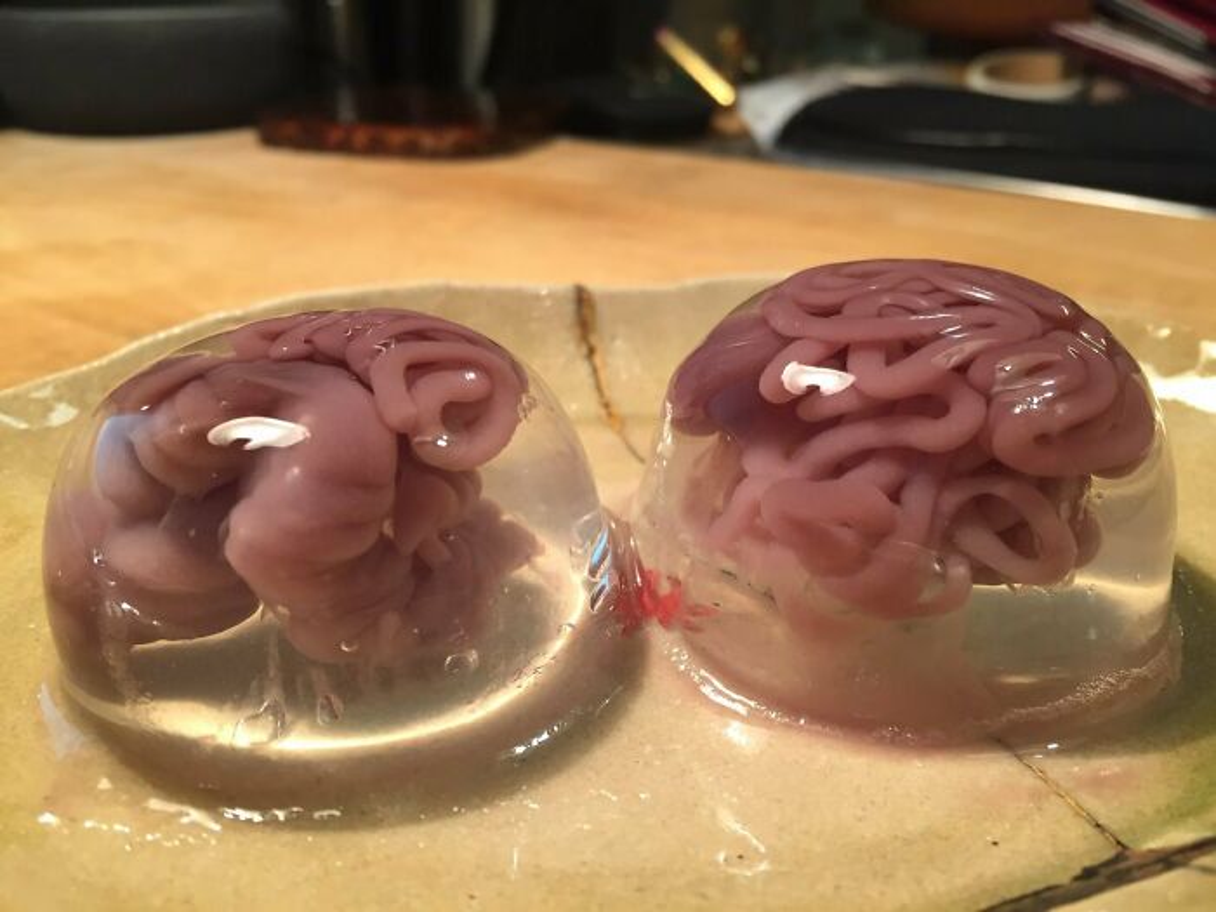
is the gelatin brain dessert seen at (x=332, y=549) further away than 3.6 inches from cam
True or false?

True.

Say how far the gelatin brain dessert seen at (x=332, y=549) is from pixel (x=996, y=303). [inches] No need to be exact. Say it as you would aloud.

Three inches.

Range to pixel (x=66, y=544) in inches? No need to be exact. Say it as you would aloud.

Eight inches.

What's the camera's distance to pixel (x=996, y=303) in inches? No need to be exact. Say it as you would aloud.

Nine inches.

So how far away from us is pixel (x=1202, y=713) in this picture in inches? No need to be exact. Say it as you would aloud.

Eight inches.

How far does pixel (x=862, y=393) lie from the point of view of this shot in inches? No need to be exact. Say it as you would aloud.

Eight inches.

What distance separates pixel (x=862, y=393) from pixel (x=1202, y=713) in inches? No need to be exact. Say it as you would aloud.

Two inches.

